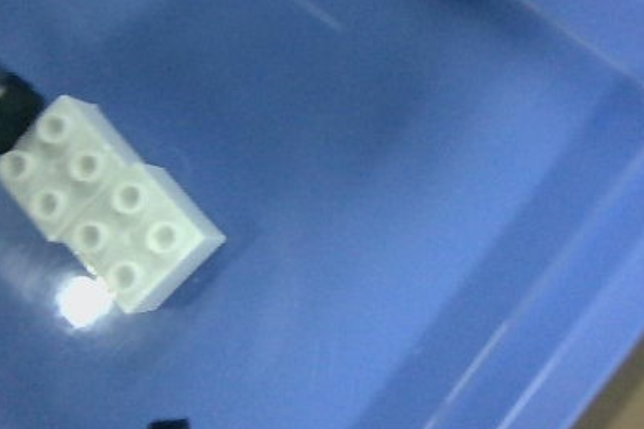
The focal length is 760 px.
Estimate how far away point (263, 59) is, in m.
0.245
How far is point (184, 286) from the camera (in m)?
0.239
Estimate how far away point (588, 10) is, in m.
0.221
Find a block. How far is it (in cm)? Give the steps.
Location: (132, 226)
Edges: (29, 130), (183, 279)
Size in pixels = sqrt((183 - 29)**2 + (279 - 130)**2) = 214 px
True size ~ 6.5 cm
Distance from the camera = focal length * true size / size in pixels = 760 * 6.5 / 214 = 23.1 cm
